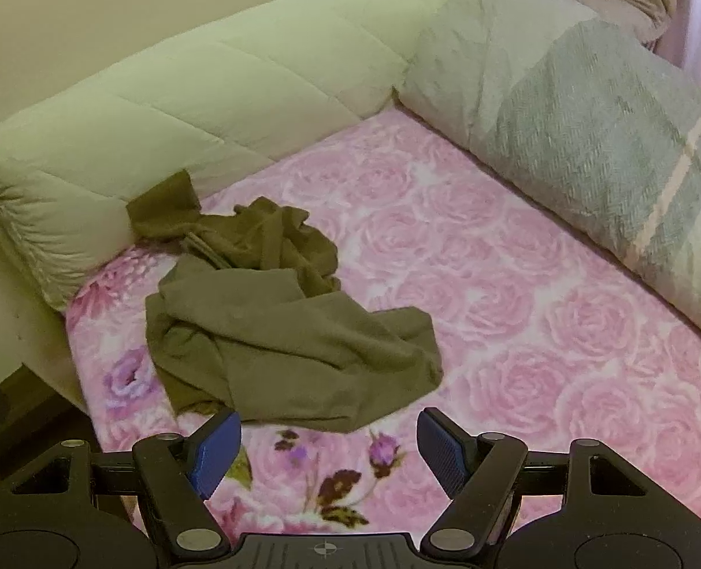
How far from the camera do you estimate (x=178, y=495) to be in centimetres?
6.5

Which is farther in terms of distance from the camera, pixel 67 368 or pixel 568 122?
pixel 67 368

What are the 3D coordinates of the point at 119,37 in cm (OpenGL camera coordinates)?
(-42.0, 47.3, -62.4)

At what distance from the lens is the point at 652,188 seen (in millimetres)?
508

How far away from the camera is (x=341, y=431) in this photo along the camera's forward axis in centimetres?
45.0

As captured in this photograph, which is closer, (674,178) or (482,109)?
(674,178)

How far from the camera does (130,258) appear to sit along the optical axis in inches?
26.50

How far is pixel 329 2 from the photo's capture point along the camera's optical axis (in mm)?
723

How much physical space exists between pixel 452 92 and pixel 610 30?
1.273 ft

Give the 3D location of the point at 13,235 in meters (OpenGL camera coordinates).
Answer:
(-0.647, 0.108, -0.641)

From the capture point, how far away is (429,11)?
2.591ft

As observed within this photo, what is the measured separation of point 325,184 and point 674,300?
1.941ft

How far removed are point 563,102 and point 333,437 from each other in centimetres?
60.9

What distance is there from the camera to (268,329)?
0.461m

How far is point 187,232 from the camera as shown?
1.961 ft

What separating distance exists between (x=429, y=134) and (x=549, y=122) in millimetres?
258

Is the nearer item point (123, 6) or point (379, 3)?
point (123, 6)

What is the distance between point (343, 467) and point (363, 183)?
1.545 feet

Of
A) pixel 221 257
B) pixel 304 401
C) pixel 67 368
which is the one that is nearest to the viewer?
pixel 304 401

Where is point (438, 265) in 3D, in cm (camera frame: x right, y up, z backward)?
(12.3, 2.8, -59.5)

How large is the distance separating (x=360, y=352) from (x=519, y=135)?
1.444 ft

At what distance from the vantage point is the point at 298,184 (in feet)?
2.434

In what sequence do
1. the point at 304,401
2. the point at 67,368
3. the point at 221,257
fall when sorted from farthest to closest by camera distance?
the point at 67,368 > the point at 221,257 > the point at 304,401
